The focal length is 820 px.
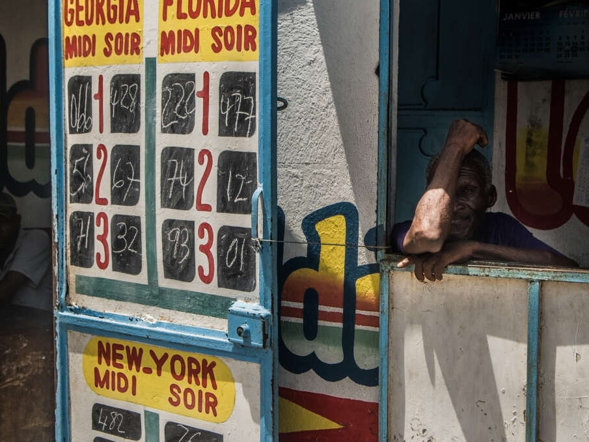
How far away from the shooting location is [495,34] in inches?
148

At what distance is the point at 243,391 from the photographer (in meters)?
2.82

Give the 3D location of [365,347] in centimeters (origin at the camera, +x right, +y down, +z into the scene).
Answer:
(24, 43, 281)

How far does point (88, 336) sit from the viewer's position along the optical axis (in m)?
3.23

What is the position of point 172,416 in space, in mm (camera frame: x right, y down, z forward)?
(-444, 711, 3031)

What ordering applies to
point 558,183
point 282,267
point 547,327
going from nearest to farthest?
1. point 547,327
2. point 282,267
3. point 558,183

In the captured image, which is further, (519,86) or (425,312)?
(519,86)

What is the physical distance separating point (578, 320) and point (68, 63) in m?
2.10

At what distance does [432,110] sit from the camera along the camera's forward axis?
13.0 feet

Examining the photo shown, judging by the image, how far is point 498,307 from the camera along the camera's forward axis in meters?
2.51

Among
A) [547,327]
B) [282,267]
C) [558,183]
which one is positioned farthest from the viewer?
[558,183]

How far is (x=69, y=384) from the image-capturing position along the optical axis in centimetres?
331

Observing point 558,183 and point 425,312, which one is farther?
point 558,183

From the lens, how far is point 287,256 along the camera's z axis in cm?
298

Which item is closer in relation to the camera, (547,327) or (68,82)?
(547,327)

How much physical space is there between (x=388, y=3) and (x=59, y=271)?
1658mm

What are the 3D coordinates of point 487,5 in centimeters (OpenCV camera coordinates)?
(91, -101, 377)

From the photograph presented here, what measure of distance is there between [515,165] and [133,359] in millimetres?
1925

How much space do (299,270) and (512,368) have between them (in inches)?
33.0

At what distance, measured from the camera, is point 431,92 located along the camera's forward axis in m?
3.95

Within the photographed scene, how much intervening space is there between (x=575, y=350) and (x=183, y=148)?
1484mm

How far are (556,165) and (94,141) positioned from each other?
6.66 feet

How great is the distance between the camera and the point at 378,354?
9.08 feet
